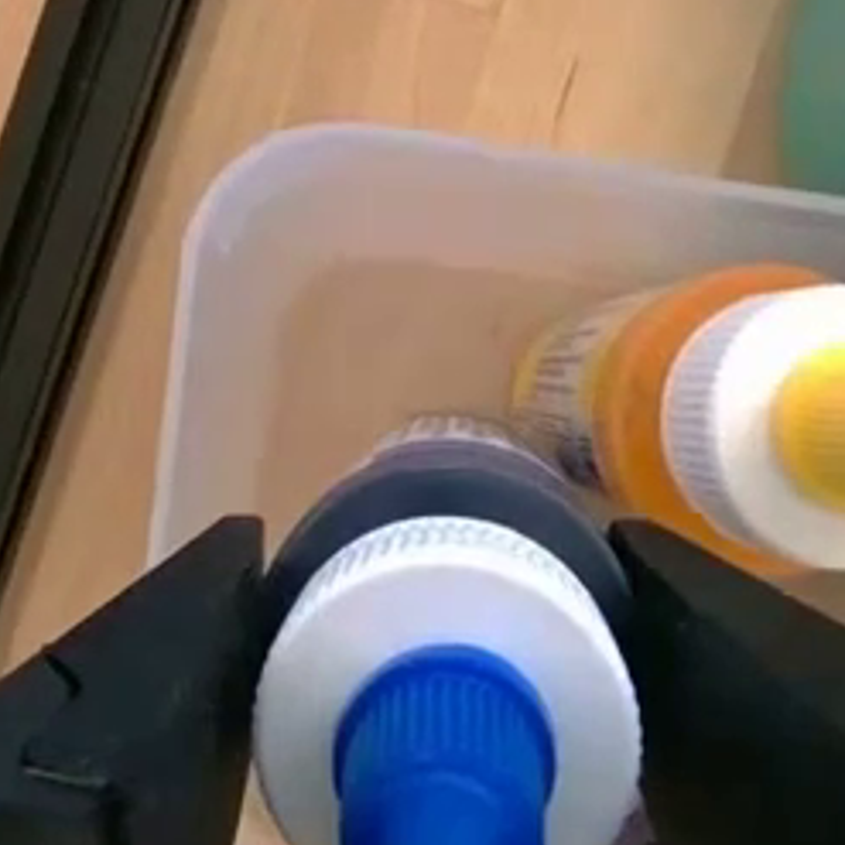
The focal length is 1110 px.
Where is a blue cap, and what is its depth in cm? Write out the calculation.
Pixel: (443, 737)
Endpoints: (343, 812), (542, 812)
Size in pixels = 542 - 343 = 199 px
True size ≈ 1.2 cm
Distance = focal length * true size / size in pixels = 1110 * 1.2 / 199 = 6.7 cm
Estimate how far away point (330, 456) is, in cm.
19.6
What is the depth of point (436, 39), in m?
0.198
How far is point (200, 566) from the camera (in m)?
0.092
